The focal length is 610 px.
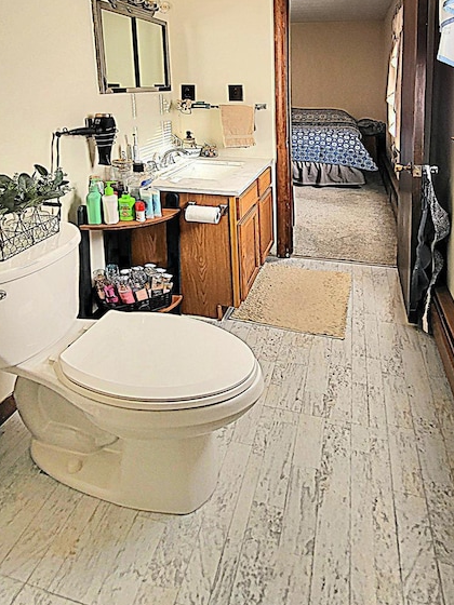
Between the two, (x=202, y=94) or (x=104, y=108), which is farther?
(x=202, y=94)

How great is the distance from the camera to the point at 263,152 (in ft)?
13.7

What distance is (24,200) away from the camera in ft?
6.45

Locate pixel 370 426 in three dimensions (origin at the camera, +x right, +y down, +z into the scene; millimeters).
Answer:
(553, 480, 2360)

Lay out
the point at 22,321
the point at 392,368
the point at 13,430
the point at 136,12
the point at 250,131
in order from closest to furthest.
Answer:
1. the point at 22,321
2. the point at 13,430
3. the point at 392,368
4. the point at 136,12
5. the point at 250,131

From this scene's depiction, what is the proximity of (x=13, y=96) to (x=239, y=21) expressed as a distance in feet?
7.05

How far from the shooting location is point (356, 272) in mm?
4189

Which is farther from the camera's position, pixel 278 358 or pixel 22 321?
pixel 278 358

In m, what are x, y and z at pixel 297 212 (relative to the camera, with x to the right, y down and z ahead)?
(0.67, -0.85, 5.82)

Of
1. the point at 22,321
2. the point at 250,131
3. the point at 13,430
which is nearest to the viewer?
the point at 22,321

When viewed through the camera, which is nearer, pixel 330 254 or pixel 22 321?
pixel 22 321

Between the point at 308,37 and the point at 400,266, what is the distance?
581 centimetres

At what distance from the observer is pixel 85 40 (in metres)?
2.84

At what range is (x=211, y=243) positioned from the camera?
10.7ft

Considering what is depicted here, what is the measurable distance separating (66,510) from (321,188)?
5.71m

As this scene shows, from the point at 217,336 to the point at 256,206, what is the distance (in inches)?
76.8

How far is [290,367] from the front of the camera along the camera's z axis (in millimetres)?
2847

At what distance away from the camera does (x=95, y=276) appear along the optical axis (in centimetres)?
301

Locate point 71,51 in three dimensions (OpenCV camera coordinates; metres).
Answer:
(-0.69, -1.12, 2.72)

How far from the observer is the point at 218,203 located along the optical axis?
3.19m

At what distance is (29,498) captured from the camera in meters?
1.95

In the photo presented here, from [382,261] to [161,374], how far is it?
9.88 feet

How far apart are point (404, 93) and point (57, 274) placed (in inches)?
93.6
